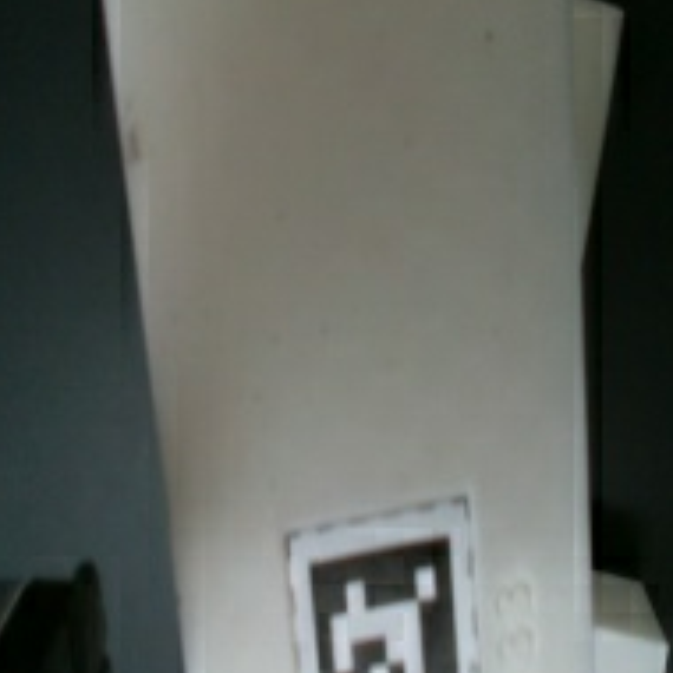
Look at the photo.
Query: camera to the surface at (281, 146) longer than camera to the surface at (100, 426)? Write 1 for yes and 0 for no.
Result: 0
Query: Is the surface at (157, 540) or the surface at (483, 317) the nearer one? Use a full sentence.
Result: Looking at the surface at (157, 540) and the surface at (483, 317), what sits nearer the lens is the surface at (483, 317).
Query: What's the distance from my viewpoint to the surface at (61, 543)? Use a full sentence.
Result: Seen from the camera, the surface at (61, 543) lies at a depth of 0.284 meters.
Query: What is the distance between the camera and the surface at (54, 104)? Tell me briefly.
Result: The surface at (54, 104) sits 0.254 meters from the camera.
